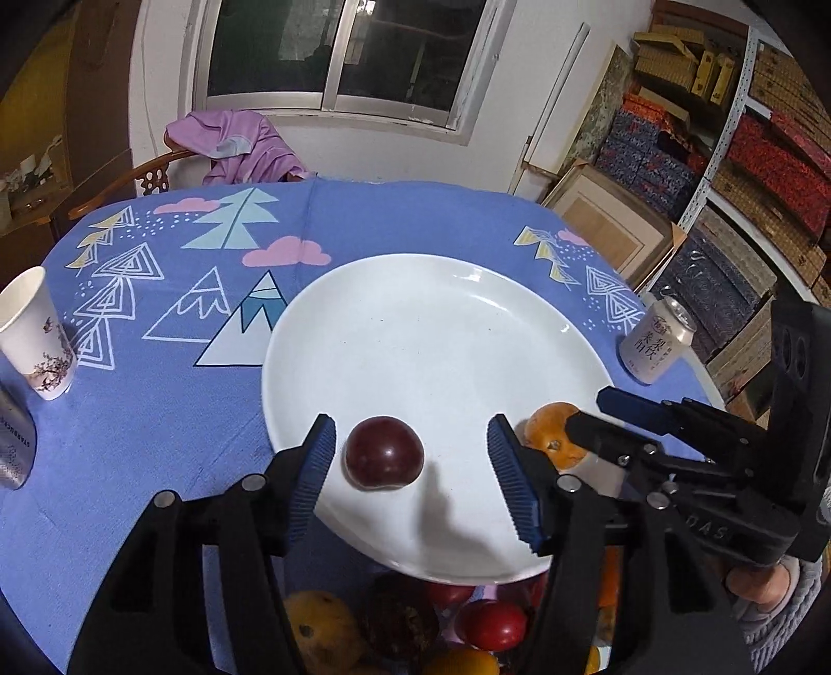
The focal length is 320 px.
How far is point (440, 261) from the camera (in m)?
0.28
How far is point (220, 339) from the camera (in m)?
0.21
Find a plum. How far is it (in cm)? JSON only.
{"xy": [385, 453], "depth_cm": 14.3}
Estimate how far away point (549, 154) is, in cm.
121.7
